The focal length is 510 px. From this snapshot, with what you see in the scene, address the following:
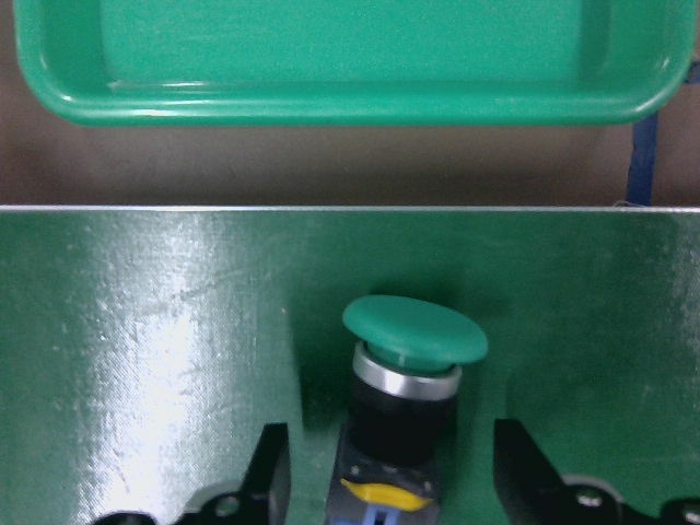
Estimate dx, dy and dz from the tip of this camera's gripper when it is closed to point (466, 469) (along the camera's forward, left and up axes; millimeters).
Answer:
(0, -24, -8)

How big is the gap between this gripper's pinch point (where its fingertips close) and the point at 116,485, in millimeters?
91

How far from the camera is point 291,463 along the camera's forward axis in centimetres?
12.8

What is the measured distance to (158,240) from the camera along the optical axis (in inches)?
6.08

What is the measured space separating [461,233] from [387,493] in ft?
0.246

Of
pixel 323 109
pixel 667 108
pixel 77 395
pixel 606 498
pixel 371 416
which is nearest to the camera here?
pixel 606 498

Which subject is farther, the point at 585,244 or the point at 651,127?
the point at 651,127

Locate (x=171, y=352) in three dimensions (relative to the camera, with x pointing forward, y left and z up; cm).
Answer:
(15.9, 5.7, -2.8)

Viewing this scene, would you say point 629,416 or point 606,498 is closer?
point 606,498

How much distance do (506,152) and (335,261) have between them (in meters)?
0.104

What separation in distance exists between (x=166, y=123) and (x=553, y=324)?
0.154 m

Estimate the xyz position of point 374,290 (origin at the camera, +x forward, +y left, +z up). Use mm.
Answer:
(154, -7, -8)

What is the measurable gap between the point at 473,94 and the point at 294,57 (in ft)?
0.246

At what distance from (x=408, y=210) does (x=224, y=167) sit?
103 millimetres

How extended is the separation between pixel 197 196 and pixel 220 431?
105mm

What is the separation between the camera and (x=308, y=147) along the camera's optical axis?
0.217 metres

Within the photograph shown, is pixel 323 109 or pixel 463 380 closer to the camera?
pixel 463 380

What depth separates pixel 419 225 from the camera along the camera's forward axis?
150mm

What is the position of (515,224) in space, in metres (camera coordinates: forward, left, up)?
(0.149, -0.048, 0.011)

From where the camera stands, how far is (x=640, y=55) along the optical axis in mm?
192

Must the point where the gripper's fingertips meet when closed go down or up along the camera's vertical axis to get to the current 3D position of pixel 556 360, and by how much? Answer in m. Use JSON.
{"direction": "up", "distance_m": 0.028}

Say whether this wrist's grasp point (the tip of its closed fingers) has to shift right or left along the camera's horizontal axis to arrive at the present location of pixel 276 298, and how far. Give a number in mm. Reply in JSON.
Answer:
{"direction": "left", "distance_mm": 35}

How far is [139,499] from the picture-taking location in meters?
0.167

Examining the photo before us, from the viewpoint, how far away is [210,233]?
0.153m

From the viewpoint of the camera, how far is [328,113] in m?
0.188

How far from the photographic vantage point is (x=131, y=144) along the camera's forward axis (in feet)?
0.720

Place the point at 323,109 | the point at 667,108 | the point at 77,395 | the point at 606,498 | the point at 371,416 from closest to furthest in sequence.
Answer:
the point at 606,498 < the point at 371,416 < the point at 77,395 < the point at 323,109 < the point at 667,108
